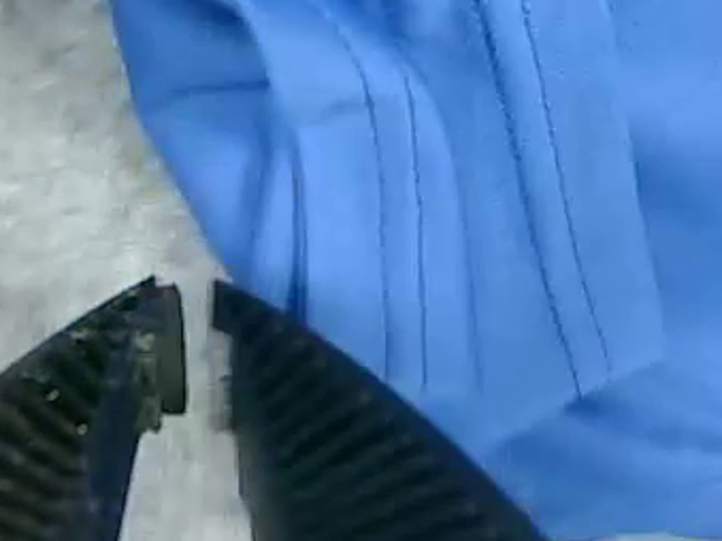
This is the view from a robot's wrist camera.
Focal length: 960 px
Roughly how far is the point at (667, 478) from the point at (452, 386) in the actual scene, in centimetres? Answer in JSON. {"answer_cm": 4.7}
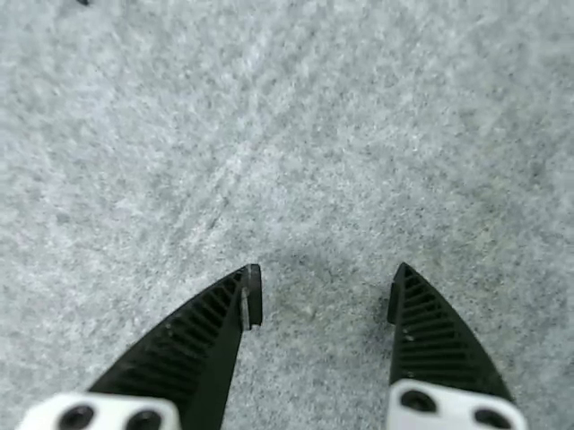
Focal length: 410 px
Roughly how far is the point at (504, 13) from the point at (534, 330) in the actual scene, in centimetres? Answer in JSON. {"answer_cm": 10.9}
